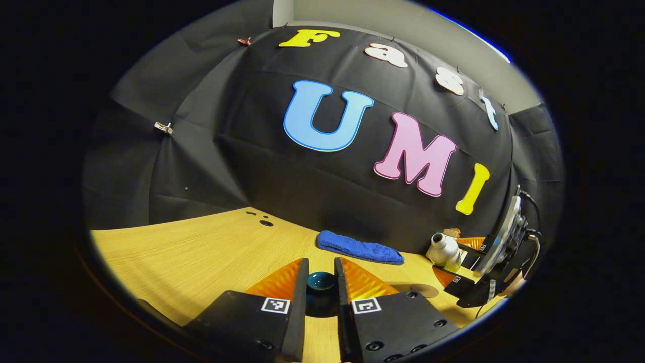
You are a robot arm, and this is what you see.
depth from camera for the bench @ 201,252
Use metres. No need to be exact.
0.21 m
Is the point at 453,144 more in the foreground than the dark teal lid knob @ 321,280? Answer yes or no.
no
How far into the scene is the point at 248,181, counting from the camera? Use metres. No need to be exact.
0.66 m
